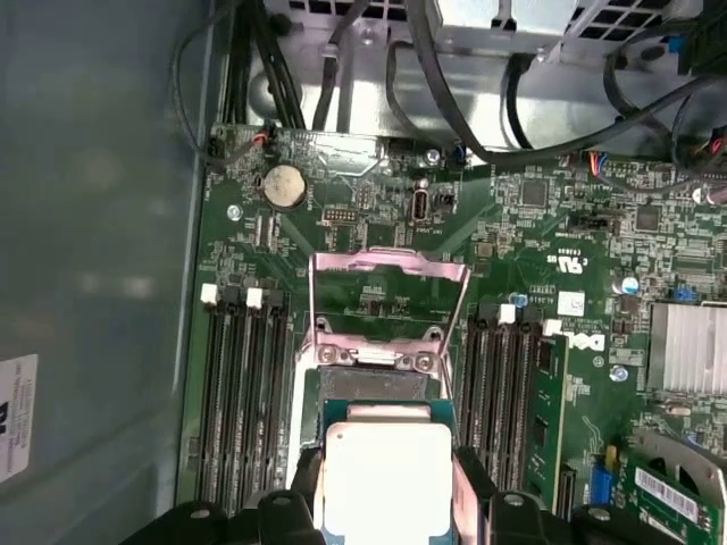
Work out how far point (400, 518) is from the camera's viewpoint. Looks like 0.151 metres.
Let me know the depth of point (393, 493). Somewhere near 0.150 metres.
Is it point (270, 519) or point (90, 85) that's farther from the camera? The more distant is point (90, 85).
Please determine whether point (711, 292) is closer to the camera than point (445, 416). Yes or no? no
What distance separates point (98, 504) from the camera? About 0.153 metres from the camera.
